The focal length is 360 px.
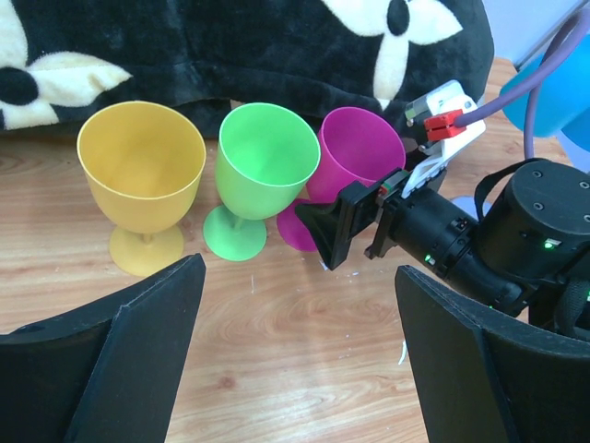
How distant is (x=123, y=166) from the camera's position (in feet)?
0.997

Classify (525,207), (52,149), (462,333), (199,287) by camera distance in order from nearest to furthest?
1. (462,333)
2. (199,287)
3. (525,207)
4. (52,149)

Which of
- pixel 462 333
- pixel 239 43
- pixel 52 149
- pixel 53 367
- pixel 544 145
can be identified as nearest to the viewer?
pixel 53 367

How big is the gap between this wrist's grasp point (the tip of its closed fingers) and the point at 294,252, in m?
0.291

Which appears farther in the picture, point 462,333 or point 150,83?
point 150,83

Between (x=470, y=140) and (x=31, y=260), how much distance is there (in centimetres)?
40.0

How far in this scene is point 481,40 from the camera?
16.52 inches

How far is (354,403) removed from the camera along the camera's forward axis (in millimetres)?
381

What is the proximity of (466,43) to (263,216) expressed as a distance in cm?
31.0

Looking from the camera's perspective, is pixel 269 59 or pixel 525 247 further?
pixel 269 59

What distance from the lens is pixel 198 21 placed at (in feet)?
1.028

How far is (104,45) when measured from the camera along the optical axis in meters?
0.296

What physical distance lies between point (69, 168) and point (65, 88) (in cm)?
12.9

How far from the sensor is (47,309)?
0.329 metres

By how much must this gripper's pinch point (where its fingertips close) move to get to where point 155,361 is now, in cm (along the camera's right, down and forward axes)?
(-4.2, 2.1, -4.5)

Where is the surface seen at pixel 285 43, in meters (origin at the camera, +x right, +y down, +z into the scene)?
(-0.015, -0.174, 0.345)

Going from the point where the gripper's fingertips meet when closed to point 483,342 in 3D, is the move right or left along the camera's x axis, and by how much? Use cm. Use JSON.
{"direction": "right", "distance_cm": 4.1}

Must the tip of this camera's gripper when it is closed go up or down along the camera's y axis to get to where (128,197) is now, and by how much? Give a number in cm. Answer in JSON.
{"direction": "up", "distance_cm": 3.6}

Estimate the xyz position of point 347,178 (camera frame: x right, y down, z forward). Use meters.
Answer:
(0.039, -0.038, 0.301)

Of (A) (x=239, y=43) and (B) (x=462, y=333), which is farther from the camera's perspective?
(A) (x=239, y=43)

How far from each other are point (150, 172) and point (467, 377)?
12.03 inches

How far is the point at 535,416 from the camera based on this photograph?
0.062 meters

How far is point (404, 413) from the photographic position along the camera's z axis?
1.294ft

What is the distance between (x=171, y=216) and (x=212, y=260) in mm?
137

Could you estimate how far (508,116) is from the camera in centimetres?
41.9

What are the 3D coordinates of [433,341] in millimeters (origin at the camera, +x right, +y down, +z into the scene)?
(40, 35, 107)
